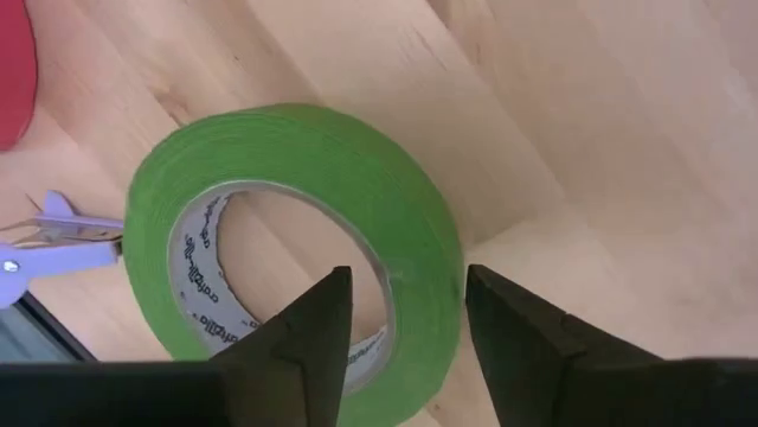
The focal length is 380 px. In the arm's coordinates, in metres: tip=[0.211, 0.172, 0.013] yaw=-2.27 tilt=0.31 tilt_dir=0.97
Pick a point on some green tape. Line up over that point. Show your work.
Green tape: at (296, 237)
Going straight down, the gripper lands at: (413, 280)
Gap right in the image ≈ -0.051 m
Gap up in the image ≈ -0.005 m (as if seen from straight overhead; perspective puts the point's pixel above the landing spot)
Image right, in the arm's axes = (cos(yaw), sin(yaw)) = (cos(-2.27), sin(-2.27)) = (-0.644, -0.765)
Image up, in the arm's axes = (-sin(yaw), cos(yaw)) = (0.765, -0.644)
Move = gap right × image right + gap up × image up = -0.051 × (-0.644, -0.765) + (-0.005) × (0.765, -0.644) = (0.029, 0.042) m
Goal = tip + move = (0.211, 0.172) + (0.029, 0.042) = (0.240, 0.214) m
Distance to move = √(0.029² + 0.042²) = 0.051 m
Already lined up (within 0.02 m)? 0.051 ≥ 0.02, so no
